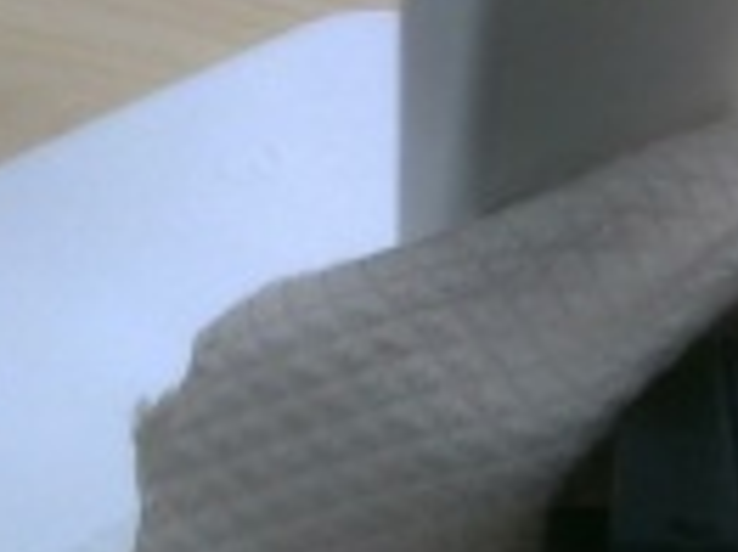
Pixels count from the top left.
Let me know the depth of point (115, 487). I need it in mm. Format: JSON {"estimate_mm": 158}
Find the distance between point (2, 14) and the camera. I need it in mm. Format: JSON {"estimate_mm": 259}
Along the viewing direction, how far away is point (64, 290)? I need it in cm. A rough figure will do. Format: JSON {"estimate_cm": 18}
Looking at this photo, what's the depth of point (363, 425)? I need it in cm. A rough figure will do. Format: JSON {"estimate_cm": 9}
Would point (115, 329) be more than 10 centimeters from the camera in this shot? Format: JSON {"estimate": true}
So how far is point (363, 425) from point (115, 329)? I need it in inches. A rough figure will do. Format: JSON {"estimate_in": 4}
